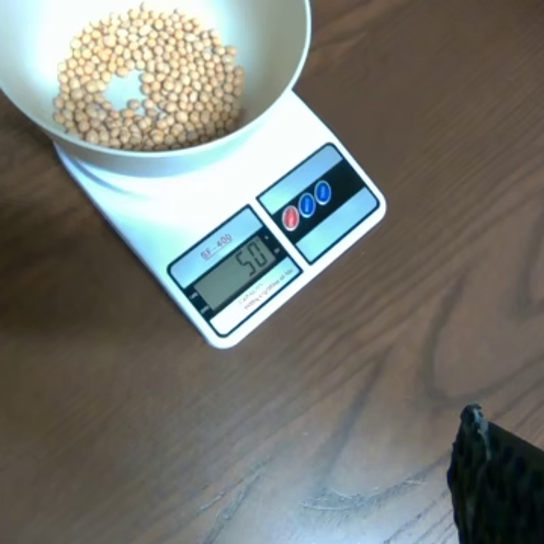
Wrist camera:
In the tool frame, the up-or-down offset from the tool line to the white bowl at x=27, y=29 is 7 centimeters up.
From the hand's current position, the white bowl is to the left.
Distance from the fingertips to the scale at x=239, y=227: 22 centimeters.
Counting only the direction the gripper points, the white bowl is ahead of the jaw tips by 23 centimeters.
